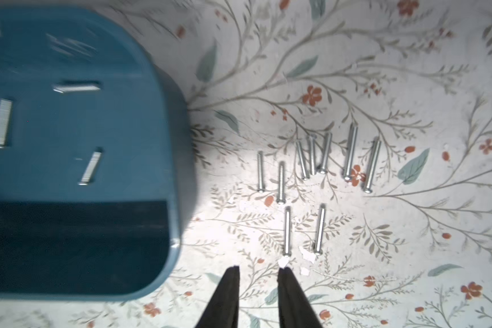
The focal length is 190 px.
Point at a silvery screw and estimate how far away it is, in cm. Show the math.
Pixel: (323, 169)
Edges: (322, 173), (328, 132)
Size in the image = √((328 − 322)² + (173 − 132)²) = 41 px
Physical size ≈ 3.4 cm
Depth = focal length × physical size ÷ size in the image = 190 × 3.4 ÷ 41 = 15.8 cm
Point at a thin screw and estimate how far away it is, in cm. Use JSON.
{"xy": [368, 182], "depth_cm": 17.0}
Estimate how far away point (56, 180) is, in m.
0.18
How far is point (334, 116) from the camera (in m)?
0.16
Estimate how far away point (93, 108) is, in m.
0.17
